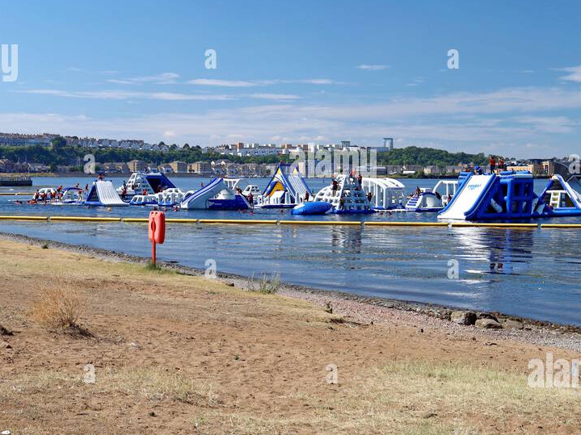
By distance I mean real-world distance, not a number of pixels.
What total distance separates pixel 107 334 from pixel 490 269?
74.7ft

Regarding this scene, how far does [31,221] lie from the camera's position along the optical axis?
62.3 metres

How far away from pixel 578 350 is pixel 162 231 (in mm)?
15809

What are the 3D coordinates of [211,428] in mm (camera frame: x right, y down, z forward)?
(-888, 2393, 8460)

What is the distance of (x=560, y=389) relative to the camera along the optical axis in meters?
11.1

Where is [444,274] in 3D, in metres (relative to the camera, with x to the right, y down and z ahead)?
(6.45, 2.40, 30.53)

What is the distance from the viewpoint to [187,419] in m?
8.82

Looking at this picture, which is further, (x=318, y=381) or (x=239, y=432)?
(x=318, y=381)

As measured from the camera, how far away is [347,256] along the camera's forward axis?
38033 mm

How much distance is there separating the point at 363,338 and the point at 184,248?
88.5 ft

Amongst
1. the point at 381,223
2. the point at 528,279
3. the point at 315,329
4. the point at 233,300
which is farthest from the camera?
the point at 381,223

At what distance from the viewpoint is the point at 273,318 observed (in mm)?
17510

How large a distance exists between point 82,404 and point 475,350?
8760mm

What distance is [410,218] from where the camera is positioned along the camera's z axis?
232ft

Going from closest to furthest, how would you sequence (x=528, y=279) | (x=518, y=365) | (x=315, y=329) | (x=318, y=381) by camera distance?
(x=318, y=381) → (x=518, y=365) → (x=315, y=329) → (x=528, y=279)

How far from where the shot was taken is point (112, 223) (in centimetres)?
6140

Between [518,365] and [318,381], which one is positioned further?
[518,365]

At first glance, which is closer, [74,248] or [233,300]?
[233,300]

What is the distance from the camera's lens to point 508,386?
1109cm

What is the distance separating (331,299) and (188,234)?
95.5ft

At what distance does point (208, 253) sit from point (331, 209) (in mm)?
34815

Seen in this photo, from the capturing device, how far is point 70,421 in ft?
27.4

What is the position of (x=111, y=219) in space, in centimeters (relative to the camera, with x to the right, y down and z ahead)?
(-1565, 13, 6566)
